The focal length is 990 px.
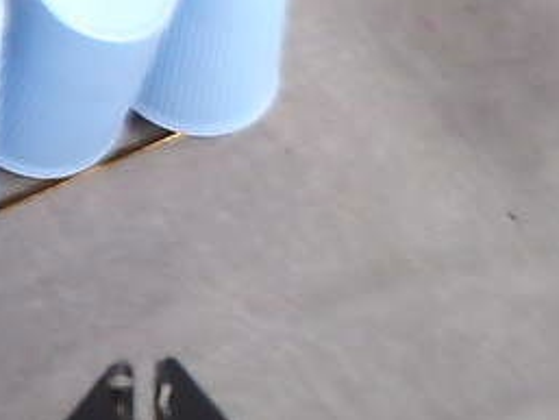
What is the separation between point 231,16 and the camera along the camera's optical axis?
41.1 cm

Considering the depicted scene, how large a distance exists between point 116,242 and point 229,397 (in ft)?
0.29

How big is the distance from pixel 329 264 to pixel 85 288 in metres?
0.13

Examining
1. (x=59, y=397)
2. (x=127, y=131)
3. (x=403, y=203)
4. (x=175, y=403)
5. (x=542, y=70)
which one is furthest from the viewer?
(x=542, y=70)

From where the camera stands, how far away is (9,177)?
1.519 ft

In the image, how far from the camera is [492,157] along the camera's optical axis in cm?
58.6

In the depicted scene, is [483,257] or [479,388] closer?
[479,388]

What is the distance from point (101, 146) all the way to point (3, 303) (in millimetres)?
84

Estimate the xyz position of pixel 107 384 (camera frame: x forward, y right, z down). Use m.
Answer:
(0.119, -0.021, 0.021)

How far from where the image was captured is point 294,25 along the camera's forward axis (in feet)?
1.92

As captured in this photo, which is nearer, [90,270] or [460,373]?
[90,270]

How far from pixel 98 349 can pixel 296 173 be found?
5.98 inches

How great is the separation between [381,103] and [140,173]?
160 mm

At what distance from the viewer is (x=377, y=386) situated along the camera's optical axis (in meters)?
0.48

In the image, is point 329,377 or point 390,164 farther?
point 390,164

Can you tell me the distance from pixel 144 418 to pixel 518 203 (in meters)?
0.26

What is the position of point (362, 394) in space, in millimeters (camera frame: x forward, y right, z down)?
(476, 38, 86)

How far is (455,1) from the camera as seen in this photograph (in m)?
0.65

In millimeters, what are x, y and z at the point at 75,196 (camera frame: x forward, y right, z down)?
(471, -99, -6)

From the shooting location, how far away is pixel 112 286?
0.46 metres

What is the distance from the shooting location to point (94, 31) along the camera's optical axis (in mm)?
345

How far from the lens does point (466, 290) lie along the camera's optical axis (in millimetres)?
530

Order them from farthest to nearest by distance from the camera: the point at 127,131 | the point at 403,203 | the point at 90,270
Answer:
the point at 403,203
the point at 127,131
the point at 90,270
